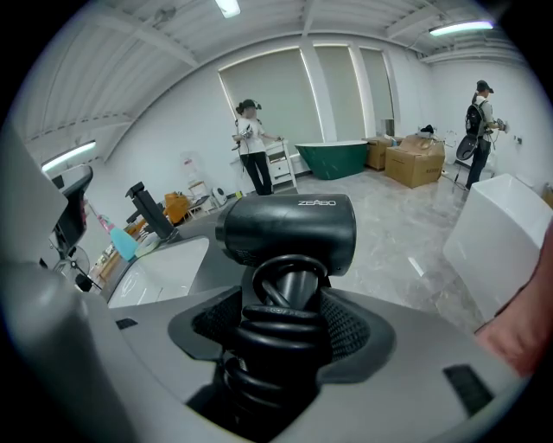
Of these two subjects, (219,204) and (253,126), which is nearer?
(253,126)

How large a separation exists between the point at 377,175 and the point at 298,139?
186.4 centimetres

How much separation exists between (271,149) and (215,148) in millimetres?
1579

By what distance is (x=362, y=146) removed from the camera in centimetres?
197.8

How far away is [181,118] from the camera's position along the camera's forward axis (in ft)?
7.205

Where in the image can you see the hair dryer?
(289, 227)

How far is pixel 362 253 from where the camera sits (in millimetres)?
1021

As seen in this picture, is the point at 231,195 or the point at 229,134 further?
the point at 231,195

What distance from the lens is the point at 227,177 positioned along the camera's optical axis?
10.218 ft

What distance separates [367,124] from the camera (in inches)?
93.28

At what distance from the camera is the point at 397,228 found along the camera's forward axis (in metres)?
1.081

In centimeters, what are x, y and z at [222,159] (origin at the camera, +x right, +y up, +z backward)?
(-132.8, 151.4, -287.5)

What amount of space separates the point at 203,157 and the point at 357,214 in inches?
134.88

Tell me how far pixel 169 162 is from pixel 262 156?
2.726 metres

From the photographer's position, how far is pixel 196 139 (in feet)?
8.316

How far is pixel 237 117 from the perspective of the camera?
7.860ft

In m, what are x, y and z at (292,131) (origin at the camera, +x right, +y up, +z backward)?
(0.349, 2.067, -2.624)
